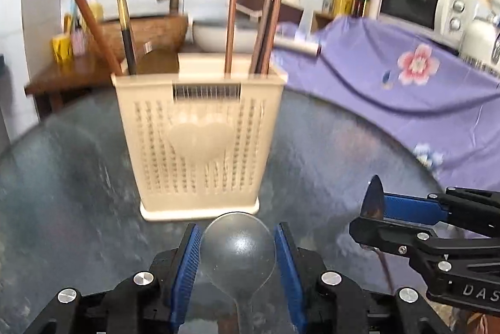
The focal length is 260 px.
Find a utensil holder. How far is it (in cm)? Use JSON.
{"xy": [200, 127], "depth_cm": 21.6}
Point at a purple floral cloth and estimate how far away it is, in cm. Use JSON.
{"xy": [449, 112], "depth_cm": 58.6}
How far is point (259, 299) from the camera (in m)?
0.212
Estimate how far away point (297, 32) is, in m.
0.857
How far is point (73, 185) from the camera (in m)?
0.303
